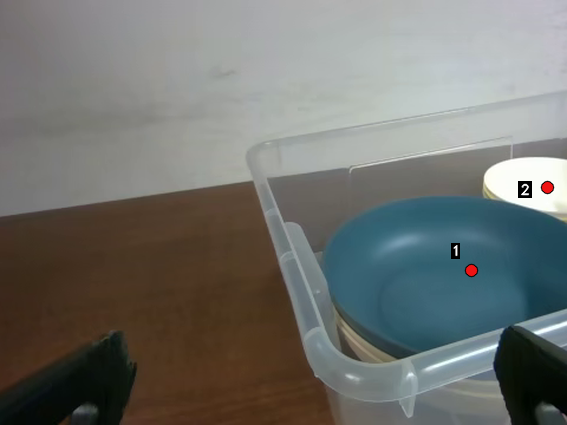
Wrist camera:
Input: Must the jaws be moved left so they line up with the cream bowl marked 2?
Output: no
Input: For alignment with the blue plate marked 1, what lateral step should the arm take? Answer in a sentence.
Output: The lateral move that lines the hand up with the blue plate marked 1 is 0.134m to the right.
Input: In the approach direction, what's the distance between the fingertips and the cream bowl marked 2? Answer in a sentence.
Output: The forward offset of the cream bowl marked 2 from the gripper's fingertips along the approach axis is 0.311m.
